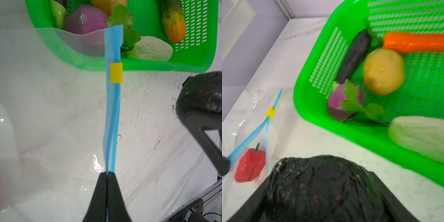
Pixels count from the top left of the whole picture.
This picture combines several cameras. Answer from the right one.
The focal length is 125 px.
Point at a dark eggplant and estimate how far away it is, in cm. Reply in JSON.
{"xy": [355, 55], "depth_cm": 27.4}
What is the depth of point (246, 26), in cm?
39.5
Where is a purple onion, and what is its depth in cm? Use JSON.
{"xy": [337, 105], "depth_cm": 21.4}
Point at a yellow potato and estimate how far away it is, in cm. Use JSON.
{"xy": [383, 72], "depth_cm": 20.8}
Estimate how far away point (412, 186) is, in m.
0.184
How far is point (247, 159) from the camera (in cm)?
28.3
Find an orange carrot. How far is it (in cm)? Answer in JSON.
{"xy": [429, 42], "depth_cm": 21.9}
